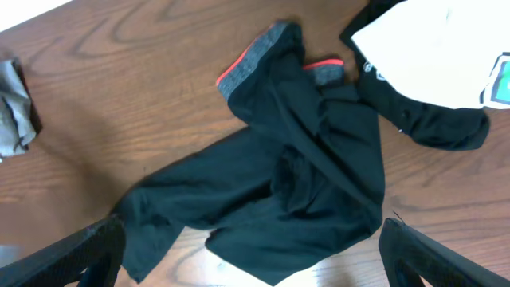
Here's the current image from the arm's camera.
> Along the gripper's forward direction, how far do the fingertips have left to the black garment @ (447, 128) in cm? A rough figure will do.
26 centimetres
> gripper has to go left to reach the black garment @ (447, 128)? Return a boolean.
false
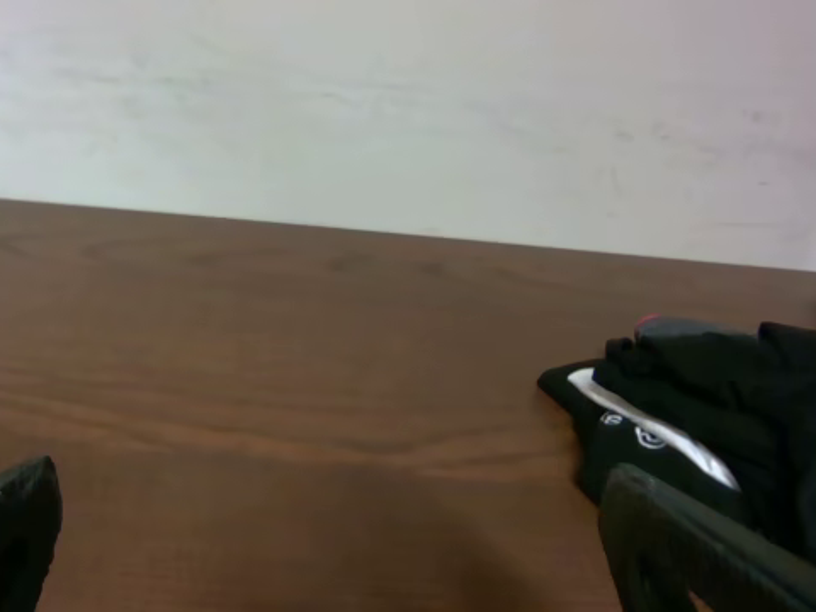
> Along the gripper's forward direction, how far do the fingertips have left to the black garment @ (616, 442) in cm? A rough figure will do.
18 centimetres
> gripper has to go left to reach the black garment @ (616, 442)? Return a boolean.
false
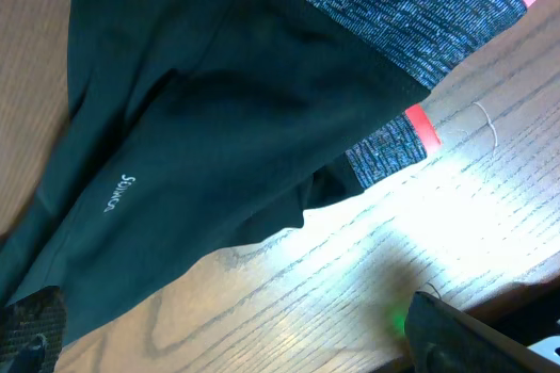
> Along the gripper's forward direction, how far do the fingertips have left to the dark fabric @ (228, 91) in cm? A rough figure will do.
13 centimetres
